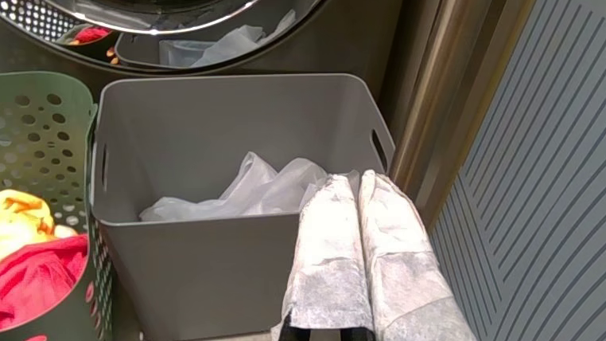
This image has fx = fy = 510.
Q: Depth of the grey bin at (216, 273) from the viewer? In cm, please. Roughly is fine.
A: Looks like 61cm.
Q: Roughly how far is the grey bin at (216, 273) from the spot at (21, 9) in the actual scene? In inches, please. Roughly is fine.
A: I'd say 16in.
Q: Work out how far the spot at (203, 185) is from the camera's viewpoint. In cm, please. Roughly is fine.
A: Estimated at 83cm.
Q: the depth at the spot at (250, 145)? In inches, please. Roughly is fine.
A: It's roughly 31in from the lens.
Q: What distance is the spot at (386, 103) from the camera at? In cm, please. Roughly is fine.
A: Close to 83cm.
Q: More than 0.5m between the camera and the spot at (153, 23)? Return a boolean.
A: True
